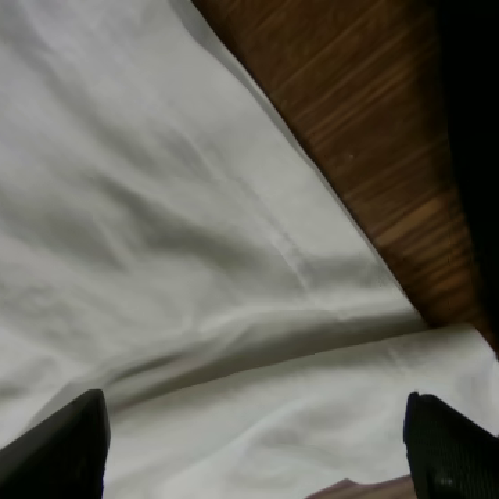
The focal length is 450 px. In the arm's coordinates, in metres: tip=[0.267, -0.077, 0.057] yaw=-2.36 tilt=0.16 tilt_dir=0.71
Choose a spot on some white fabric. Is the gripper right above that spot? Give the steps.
White fabric: pixel (96, 237)
Going straight down, the gripper lands at: (299, 269)
Gap right in the image ~ -0.076 m
Gap up in the image ~ 0.005 m
Image right, in the arm's axes = (cos(yaw), sin(yaw)) = (cos(-2.36), sin(-2.36)) = (-0.710, -0.704)
Image up, in the arm's axes = (-sin(yaw), cos(yaw)) = (0.704, -0.710)
Move = gap right * image right + gap up * image up = -0.076 * (-0.710, -0.704) + 0.005 * (0.704, -0.710) = (0.057, 0.050) m
Goal = tip + move = (0.267, -0.077) + (0.057, 0.050) = (0.324, -0.027) m
Distance to move = sqrt(0.057**2 + 0.050**2) = 0.076 m
Lined up (within 0.02 m)? 0.076 >= 0.02, so no
